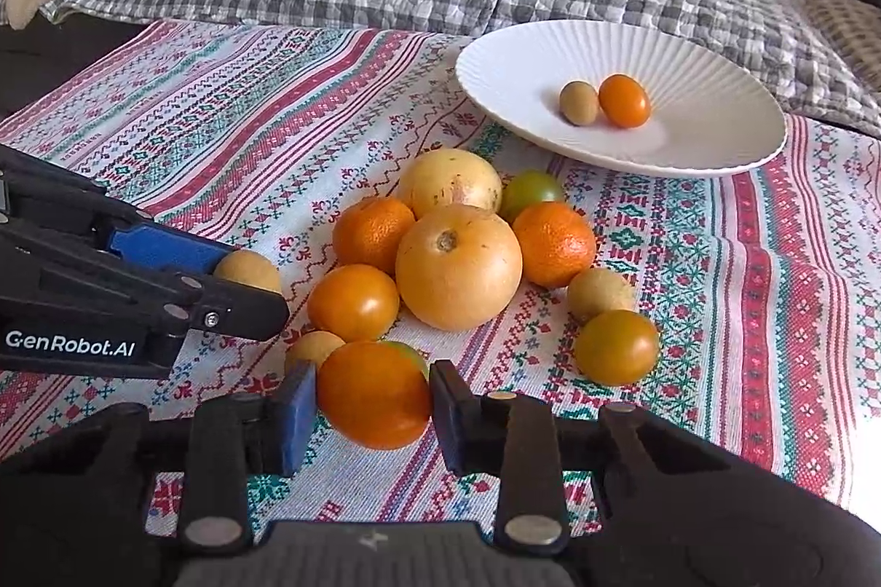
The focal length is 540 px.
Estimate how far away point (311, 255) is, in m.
0.255
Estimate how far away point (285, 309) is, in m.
0.183
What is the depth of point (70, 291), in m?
0.105
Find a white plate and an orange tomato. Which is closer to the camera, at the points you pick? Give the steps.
White plate: pixel (705, 95), depth ≈ 30.6 cm
Orange tomato: pixel (373, 394), depth ≈ 13.3 cm
Comparison: 13.3 < 30.6
Closer to the camera: orange tomato
